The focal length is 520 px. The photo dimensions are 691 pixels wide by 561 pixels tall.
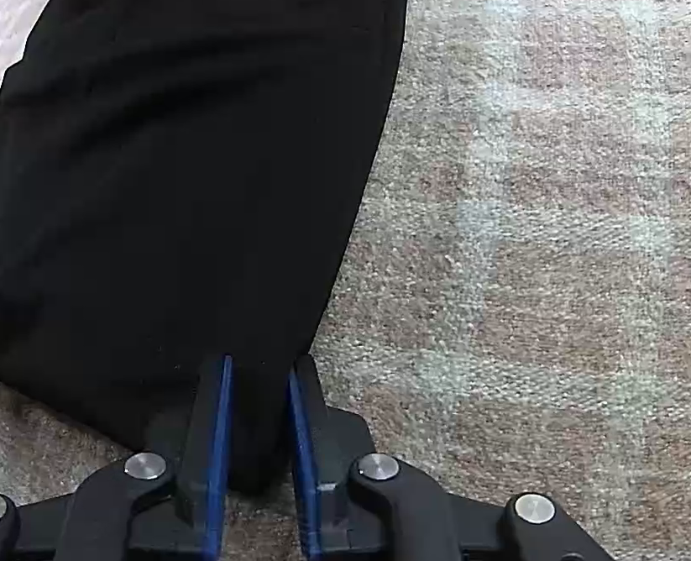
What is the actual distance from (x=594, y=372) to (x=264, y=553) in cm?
9.0

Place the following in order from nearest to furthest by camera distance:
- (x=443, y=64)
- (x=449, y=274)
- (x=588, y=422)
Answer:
(x=588, y=422) < (x=449, y=274) < (x=443, y=64)

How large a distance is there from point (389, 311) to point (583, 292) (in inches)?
1.93

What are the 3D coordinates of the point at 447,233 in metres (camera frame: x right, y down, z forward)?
(0.026, -0.012, 0.132)

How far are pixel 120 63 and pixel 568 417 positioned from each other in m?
0.189

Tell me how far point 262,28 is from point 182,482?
0.144 metres

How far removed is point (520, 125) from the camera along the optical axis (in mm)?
135

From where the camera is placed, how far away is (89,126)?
0.558 ft

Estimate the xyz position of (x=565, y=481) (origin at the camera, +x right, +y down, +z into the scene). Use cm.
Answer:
(5.1, 4.5, 10.3)

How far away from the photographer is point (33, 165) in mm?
179

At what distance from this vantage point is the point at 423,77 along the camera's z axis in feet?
0.493

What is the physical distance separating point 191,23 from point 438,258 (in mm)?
128

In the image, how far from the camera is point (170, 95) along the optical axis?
161mm

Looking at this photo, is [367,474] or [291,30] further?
[291,30]

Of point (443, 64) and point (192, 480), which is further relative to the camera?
point (443, 64)

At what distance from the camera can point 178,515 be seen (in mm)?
72

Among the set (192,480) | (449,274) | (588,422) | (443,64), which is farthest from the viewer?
(443,64)

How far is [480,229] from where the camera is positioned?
12.9 cm

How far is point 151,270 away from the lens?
0.147 m

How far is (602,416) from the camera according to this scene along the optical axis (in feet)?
0.346

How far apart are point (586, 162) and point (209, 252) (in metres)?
0.107

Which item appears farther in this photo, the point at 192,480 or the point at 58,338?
the point at 58,338

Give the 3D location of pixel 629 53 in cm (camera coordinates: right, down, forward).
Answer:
(9.0, -6.4, 13.0)
